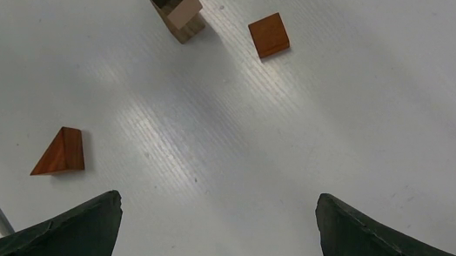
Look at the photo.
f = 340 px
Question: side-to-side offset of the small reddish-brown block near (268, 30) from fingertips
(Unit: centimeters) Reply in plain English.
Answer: Measured sideways from the fingers, the position of the small reddish-brown block near (268, 30) is 3.8 centimeters to the right.

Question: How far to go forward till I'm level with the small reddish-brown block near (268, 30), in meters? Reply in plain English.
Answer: Along the tool axis, the small reddish-brown block near (268, 30) sits beyond the tool tip by 0.201 meters.

